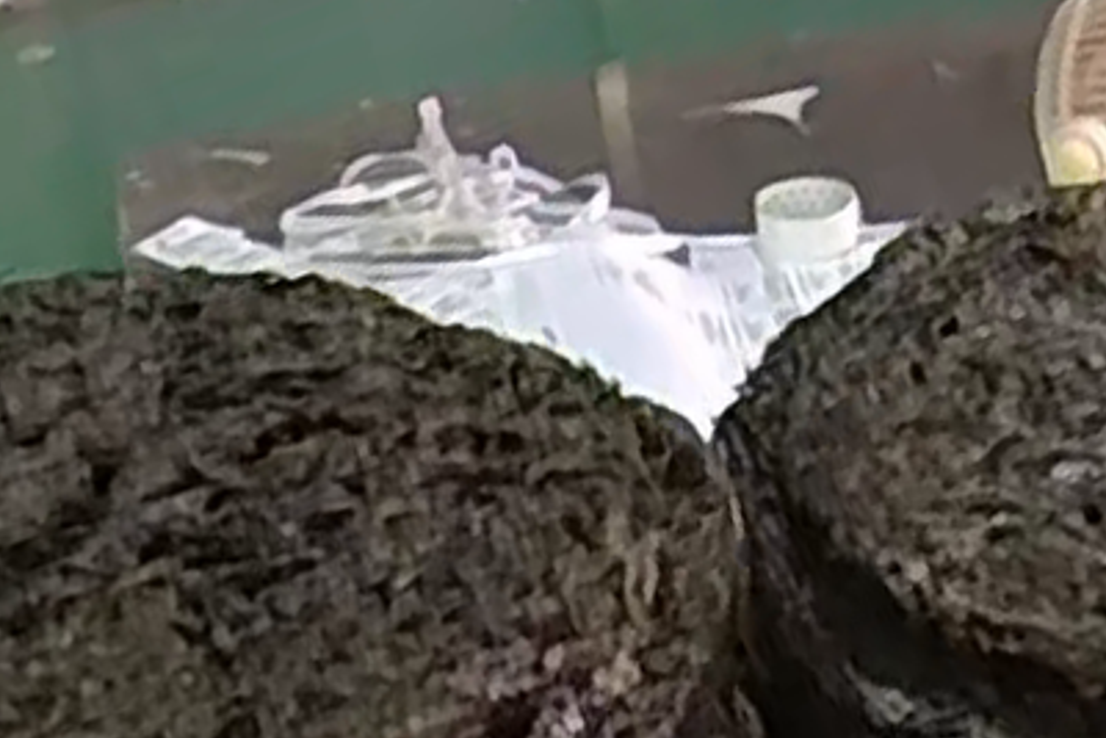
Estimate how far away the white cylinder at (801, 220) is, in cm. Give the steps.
Endpoints: (754, 220), (863, 220)
Actual size: about 9.0 cm
Apparent size = 863 - 754 = 109 px
Focal length: about 1920 px
Distance from the camera = focal length * actual size / apparent size = 1920 * 9.0 / 109 = 158.5 cm
